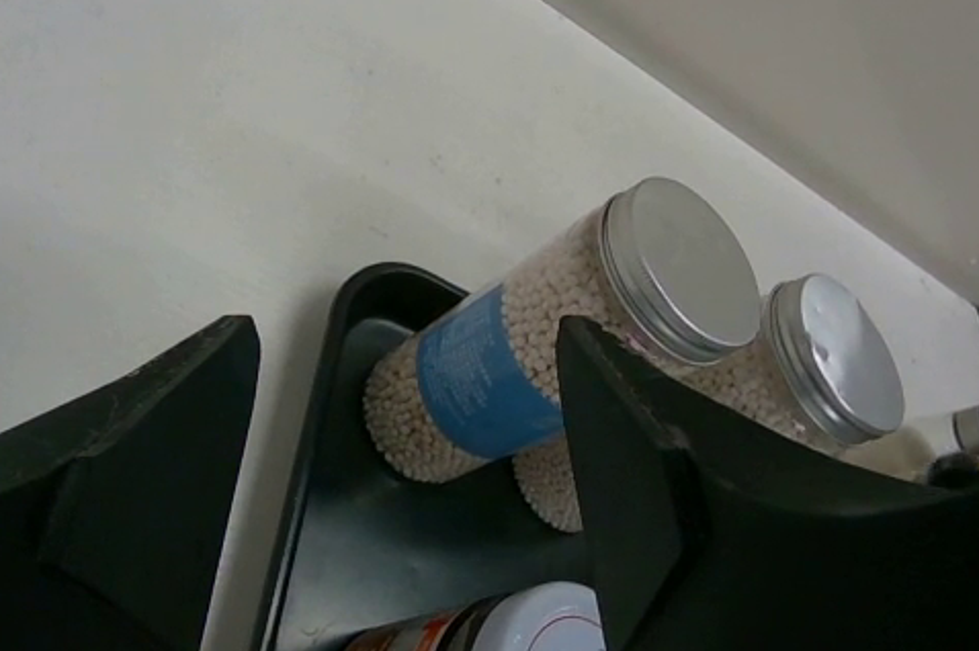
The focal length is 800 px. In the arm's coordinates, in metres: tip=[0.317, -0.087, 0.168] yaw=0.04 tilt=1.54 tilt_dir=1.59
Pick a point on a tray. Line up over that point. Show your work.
Tray: at (377, 549)
Where the gripper would land: (126, 543)
Gap right in the image: about 0.092 m
Gap up in the image: about 0.013 m
Image right, in the arm's axes = (cos(yaw), sin(yaw)) = (cos(0.04), sin(0.04)) = (0.999, 0.040)
Image up, in the arm's axes = (-sin(yaw), cos(yaw)) = (-0.040, 0.999)
Move = gap right * image right + gap up * image up = 0.092 * (0.999, 0.040) + 0.013 * (-0.040, 0.999) = (0.091, 0.017) m
Goal = tip + move = (0.317, -0.087) + (0.091, 0.017) = (0.408, -0.070) m
Length of the move = sqrt(0.091^2 + 0.017^2) = 0.093 m
Already lined up (within 0.02 m)? 0.093 >= 0.02, so no
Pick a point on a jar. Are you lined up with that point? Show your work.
Jar: at (652, 265)
Where the gripper would land: (126, 543)
Gap right in the image: about 0.084 m
Gap up in the image: about 0.054 m
Image right, in the arm's axes = (cos(yaw), sin(yaw)) = (cos(0.04), sin(0.04)) = (0.999, 0.040)
Image up, in the arm's axes = (-sin(yaw), cos(yaw)) = (-0.040, 0.999)
Move = gap right * image right + gap up * image up = 0.084 * (0.999, 0.040) + 0.054 * (-0.040, 0.999) = (0.082, 0.057) m
Goal = tip + move = (0.317, -0.087) + (0.082, 0.057) = (0.399, -0.030) m
Length of the move = sqrt(0.082^2 + 0.057^2) = 0.100 m
Lined up (within 0.02 m)? 0.100 >= 0.02, so no
